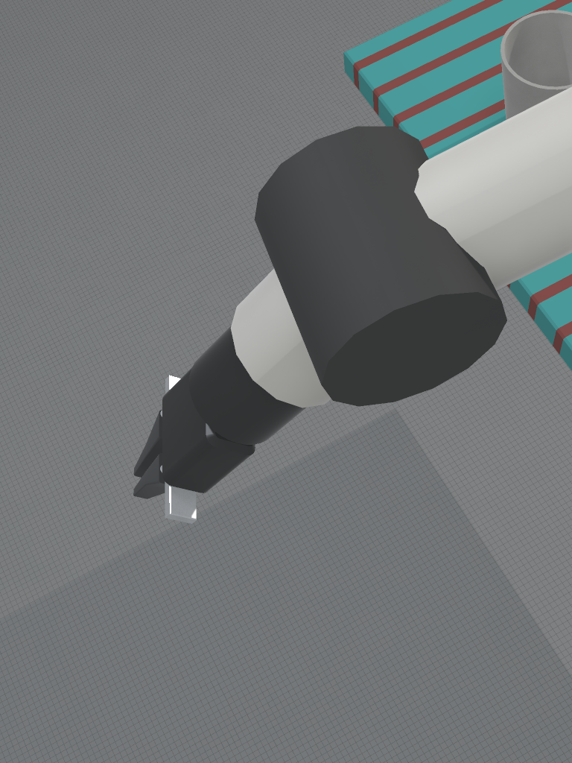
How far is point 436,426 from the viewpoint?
70.73 inches

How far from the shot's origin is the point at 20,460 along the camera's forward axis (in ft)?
6.038

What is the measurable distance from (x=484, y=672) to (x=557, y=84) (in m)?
0.925

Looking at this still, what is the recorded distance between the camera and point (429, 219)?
45.4cm

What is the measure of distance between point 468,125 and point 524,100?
94 millimetres

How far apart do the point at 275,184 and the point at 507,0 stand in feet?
2.277

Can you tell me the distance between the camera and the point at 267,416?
534mm

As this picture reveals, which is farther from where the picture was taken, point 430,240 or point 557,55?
point 557,55

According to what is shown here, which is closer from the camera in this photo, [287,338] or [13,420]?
[287,338]

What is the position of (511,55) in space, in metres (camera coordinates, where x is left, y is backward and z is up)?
(-0.190, -0.949, 0.275)

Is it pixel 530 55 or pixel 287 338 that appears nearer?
pixel 287 338

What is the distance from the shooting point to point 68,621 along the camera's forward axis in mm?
1710

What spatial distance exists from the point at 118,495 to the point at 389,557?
443mm

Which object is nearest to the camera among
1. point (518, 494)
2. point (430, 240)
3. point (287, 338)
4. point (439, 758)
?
point (430, 240)

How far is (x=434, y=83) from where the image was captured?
3.408 feet

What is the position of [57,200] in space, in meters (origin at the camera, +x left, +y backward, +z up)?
(0.421, -2.073, 0.334)

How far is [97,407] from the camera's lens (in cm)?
187.1

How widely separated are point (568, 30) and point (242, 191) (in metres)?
1.145

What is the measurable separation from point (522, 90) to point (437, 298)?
0.539 m

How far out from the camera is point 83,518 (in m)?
1.784

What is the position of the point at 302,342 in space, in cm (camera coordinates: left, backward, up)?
(-0.7, -48.6, 1.7)

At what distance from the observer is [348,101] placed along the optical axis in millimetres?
2111

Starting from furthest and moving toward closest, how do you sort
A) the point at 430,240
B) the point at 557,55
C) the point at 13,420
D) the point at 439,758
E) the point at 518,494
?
1. the point at 13,420
2. the point at 518,494
3. the point at 439,758
4. the point at 557,55
5. the point at 430,240
